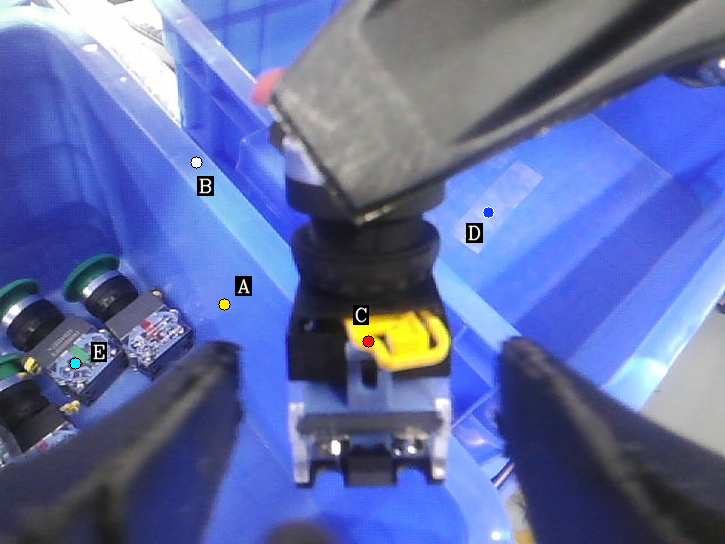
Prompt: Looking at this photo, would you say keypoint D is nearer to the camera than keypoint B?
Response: no

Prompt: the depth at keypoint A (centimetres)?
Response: 28.3cm

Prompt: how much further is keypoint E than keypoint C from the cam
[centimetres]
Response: 19.2cm

